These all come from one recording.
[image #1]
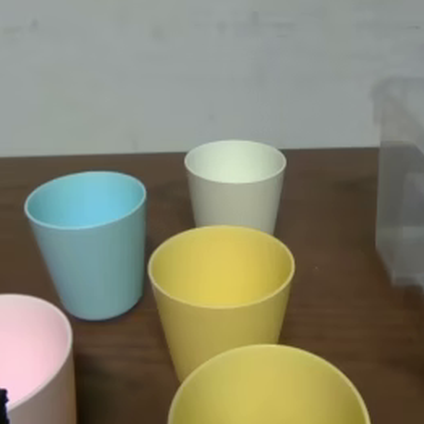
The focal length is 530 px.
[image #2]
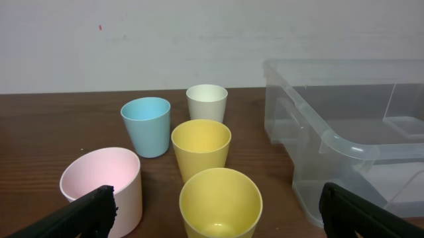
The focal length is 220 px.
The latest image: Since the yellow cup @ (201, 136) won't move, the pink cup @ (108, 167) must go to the right in the image to meet it.
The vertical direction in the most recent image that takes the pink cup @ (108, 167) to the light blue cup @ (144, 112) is up.
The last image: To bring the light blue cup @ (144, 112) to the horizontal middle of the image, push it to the right.
